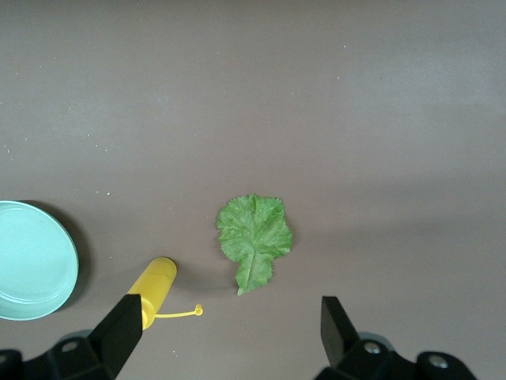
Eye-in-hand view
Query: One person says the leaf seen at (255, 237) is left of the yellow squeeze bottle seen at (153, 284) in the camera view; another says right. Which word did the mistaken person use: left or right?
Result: Left.
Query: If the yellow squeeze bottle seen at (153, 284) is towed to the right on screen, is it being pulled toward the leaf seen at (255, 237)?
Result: Yes.
